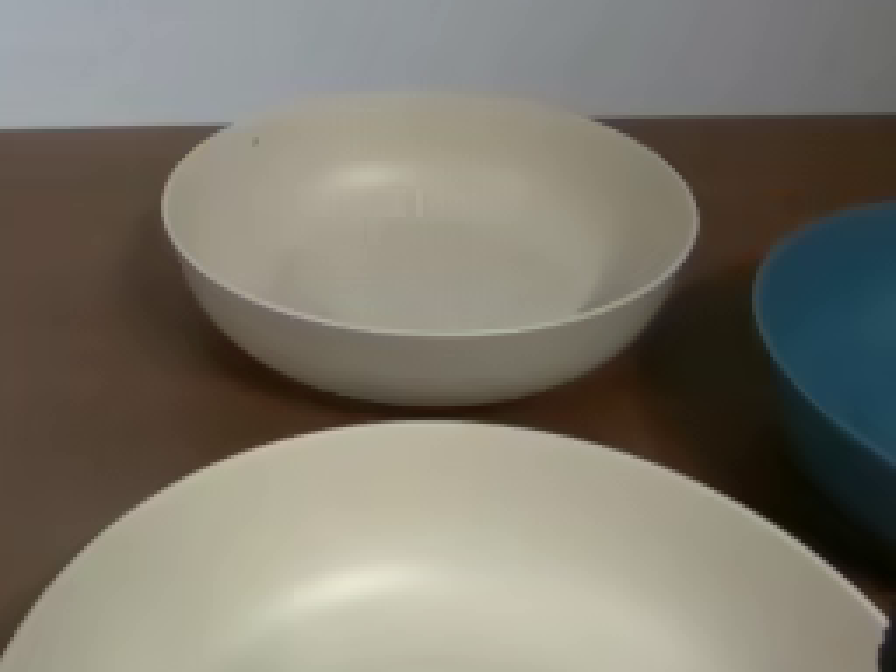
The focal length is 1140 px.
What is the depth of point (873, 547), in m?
0.34
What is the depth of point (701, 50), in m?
0.60
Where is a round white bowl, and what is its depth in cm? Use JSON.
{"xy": [428, 243], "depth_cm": 49.6}
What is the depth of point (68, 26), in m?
0.60
